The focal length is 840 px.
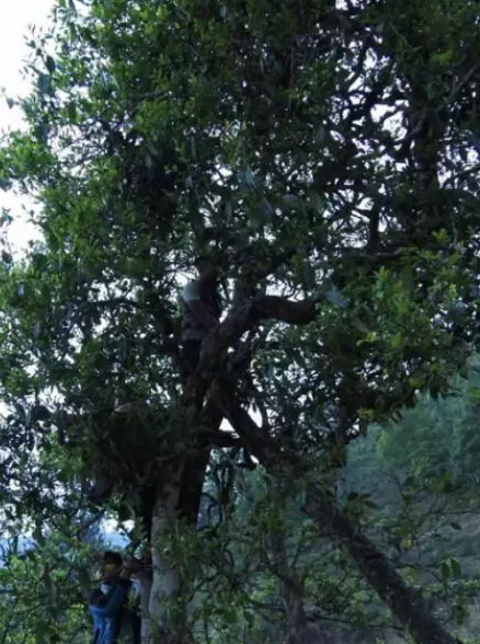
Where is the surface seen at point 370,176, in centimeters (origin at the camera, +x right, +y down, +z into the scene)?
(88, -97, 568)

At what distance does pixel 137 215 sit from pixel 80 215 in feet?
1.85

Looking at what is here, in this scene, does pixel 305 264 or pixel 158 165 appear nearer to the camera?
pixel 305 264

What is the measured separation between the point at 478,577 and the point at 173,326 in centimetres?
308

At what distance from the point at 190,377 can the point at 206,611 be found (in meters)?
1.88

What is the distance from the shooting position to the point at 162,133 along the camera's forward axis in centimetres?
544

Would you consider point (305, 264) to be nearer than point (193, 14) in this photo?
Yes

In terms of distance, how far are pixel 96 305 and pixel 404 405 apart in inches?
83.3

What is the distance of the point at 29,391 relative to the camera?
209 inches

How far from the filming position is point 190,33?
571 centimetres

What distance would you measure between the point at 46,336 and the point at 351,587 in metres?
2.73

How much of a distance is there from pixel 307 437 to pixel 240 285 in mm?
1286

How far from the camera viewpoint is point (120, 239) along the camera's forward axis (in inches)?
211

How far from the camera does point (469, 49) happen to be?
5.35 meters

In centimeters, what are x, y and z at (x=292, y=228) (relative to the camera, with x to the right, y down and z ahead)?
(31, -57, 510)

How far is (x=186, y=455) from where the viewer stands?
5.94 m

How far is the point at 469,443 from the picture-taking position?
34.1 metres

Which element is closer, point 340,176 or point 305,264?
point 305,264

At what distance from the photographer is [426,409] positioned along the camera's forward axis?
38464 millimetres

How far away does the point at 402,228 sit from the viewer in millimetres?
5666

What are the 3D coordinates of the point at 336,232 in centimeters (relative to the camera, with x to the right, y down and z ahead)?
(64, -59, 561)
